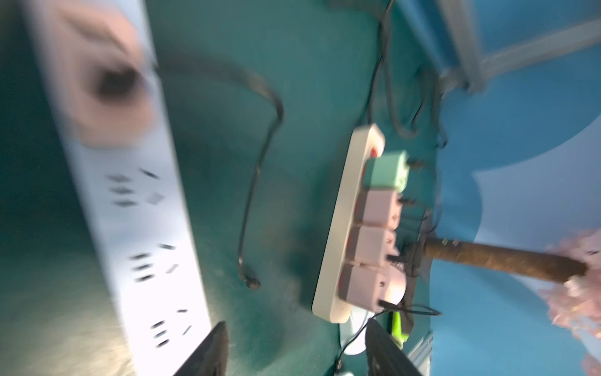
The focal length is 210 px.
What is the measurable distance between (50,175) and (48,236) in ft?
0.100

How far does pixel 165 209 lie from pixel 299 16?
9.02 inches

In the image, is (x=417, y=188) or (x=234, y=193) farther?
(x=417, y=188)

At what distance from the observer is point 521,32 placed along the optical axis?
45.1 centimetres

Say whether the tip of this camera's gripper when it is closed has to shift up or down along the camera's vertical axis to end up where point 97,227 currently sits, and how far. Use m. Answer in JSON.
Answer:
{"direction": "up", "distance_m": 0.040}

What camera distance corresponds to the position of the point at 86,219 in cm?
12.3

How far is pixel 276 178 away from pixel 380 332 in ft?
0.527

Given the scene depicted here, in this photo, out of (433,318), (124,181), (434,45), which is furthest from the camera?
(433,318)

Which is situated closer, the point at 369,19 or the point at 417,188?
the point at 369,19

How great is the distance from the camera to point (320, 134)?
0.842 feet

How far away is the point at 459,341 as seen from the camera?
0.586 meters

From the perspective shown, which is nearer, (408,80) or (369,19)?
(369,19)

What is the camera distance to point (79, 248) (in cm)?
12.2

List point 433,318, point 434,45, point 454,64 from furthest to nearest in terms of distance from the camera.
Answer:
1. point 433,318
2. point 454,64
3. point 434,45

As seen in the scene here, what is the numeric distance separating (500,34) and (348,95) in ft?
1.507

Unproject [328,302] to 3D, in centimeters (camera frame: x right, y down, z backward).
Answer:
(3.8, 10.7, -24.8)

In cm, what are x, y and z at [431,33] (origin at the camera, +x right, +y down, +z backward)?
(29.5, -34.9, -45.9)

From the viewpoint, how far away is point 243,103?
0.187 meters

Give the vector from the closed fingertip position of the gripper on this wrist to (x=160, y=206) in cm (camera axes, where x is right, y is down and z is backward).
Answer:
(-8.1, -5.0, -3.0)

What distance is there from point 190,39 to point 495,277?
0.741 metres

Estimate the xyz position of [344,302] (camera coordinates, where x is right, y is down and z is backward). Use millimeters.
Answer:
(59, 111, -256)

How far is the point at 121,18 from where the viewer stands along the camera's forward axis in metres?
0.108

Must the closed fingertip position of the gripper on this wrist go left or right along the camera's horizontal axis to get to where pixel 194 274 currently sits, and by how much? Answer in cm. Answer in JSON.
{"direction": "left", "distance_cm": 6.8}

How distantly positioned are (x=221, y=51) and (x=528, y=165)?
0.688 metres

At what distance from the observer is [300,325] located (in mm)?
251

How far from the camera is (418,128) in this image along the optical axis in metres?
0.473

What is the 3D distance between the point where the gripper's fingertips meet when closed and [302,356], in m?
0.201
